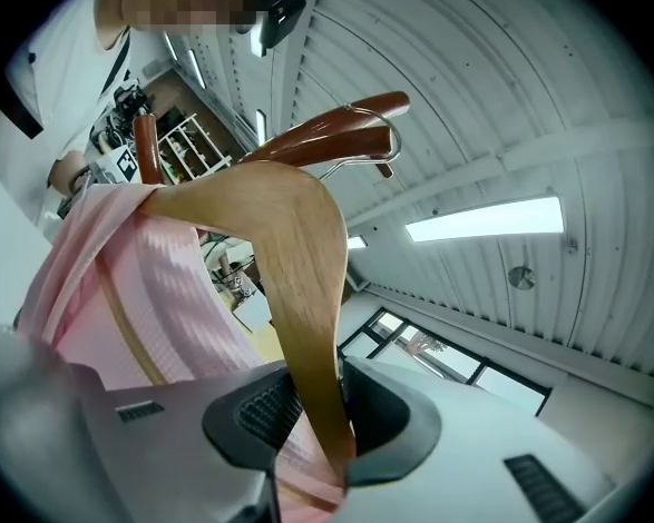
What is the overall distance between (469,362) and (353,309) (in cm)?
291.2

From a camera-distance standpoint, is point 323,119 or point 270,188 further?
point 323,119

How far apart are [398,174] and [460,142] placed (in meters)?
0.725

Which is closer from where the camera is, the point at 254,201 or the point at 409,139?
the point at 254,201

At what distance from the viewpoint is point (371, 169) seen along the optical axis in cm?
183.4

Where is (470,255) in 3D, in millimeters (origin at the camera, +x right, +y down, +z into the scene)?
(1435, -85, 1405)

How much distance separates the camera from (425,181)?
1388 mm

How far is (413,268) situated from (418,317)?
97.6 cm

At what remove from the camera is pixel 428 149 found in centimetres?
114.1

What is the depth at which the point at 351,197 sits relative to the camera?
2571 mm

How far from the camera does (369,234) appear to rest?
286.4cm

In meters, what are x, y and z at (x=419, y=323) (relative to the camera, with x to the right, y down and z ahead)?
(1.608, 1.050, 2.605)

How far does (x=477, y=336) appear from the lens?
1.697m

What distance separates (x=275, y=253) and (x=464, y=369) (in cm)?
280.7

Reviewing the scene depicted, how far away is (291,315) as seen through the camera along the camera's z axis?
78 millimetres

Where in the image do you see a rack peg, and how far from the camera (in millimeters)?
(337,125), 141 millimeters

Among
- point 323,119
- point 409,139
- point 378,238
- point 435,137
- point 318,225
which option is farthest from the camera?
point 378,238

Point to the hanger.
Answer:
(303,275)

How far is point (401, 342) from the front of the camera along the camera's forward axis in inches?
110.47
